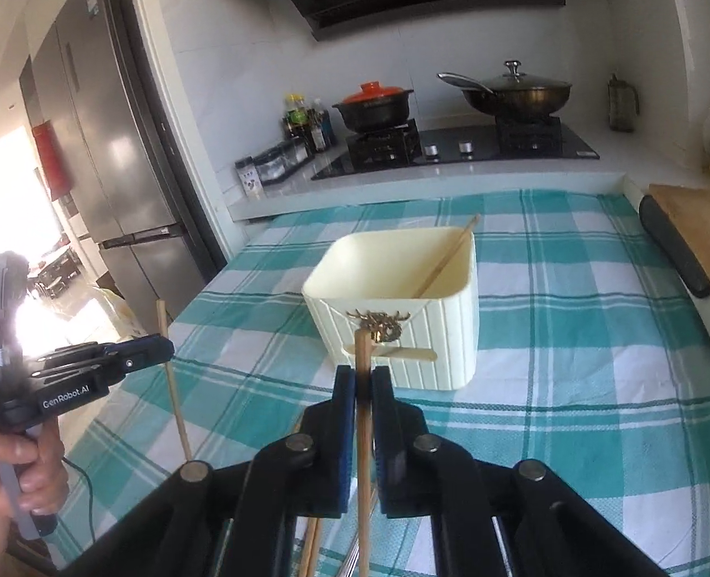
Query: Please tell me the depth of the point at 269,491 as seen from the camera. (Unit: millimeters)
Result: about 62 millimeters
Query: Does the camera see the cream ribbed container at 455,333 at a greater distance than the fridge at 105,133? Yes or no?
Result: no
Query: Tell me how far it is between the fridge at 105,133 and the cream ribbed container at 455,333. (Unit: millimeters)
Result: about 1258 millimeters
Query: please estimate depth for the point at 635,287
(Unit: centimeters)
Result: about 35.6 centimeters
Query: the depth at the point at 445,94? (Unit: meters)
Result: about 1.056 meters
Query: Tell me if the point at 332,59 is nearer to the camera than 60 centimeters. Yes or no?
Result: no
